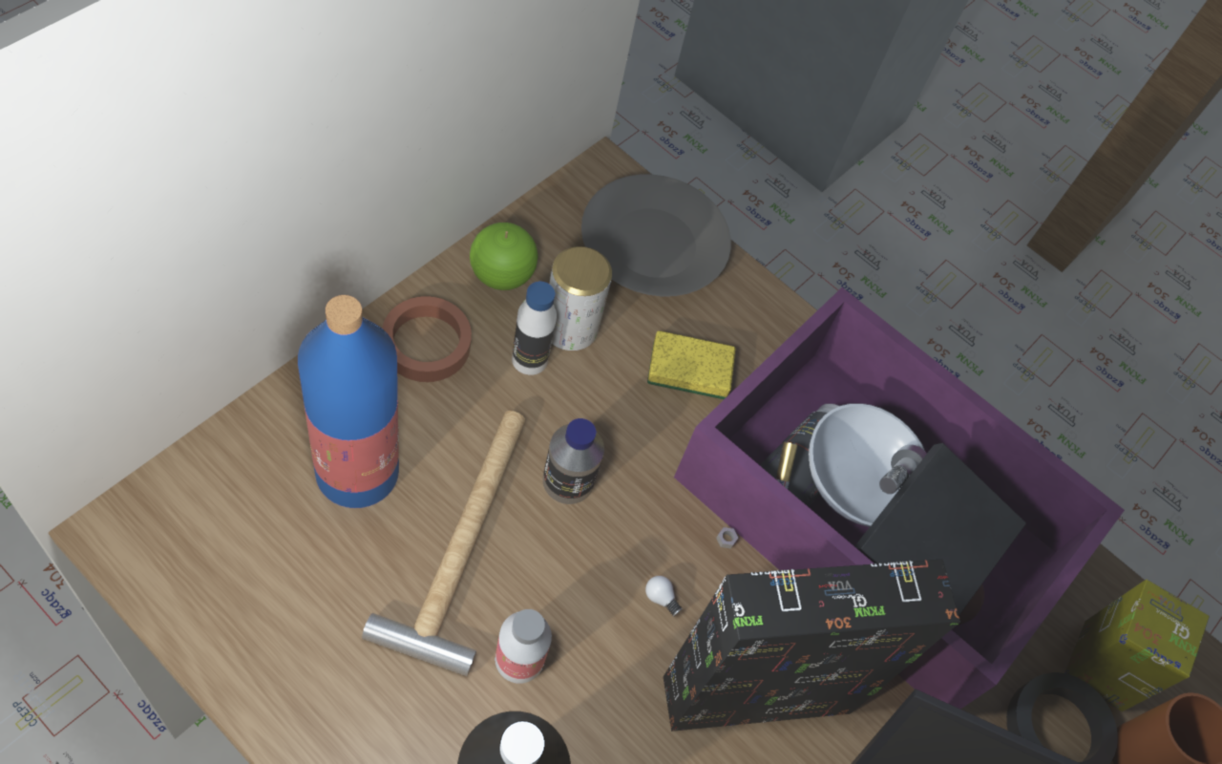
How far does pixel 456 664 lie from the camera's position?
45.80 inches

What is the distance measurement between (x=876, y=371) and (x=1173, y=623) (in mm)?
403

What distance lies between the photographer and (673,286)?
1.44 metres

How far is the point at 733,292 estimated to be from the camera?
1.47 meters

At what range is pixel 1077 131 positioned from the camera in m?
2.88

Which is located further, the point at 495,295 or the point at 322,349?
the point at 495,295

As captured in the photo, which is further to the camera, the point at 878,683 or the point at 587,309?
the point at 587,309

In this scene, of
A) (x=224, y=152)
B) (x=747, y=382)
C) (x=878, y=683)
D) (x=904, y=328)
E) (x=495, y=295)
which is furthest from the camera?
(x=904, y=328)

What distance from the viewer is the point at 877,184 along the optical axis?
8.840 feet

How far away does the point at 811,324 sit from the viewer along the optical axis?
1.31 m

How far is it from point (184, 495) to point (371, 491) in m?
0.20

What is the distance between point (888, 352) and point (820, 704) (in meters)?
0.40

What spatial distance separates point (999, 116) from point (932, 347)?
0.72m

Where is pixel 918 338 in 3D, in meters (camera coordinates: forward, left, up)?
(2.493, -0.644, 0.091)

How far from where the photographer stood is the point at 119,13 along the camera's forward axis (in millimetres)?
819

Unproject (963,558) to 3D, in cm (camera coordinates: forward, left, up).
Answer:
(121.6, -36.0, -18.0)

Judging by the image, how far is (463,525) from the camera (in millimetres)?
1236
